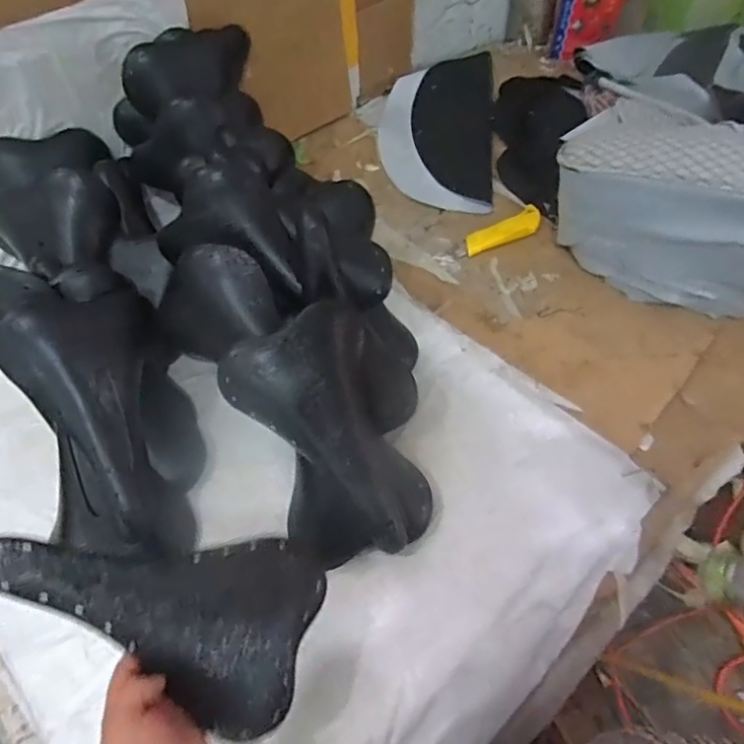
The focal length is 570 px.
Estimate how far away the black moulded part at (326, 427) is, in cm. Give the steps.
Edge pixels: (239, 343), (423, 534)
Real size ≈ 27.8 cm
Size in pixels = √((423 − 239)² + (534 − 343)²) = 265 px
Depth = focal length × real size / size in pixels = 570 × 27.8 / 265 = 59.8 cm
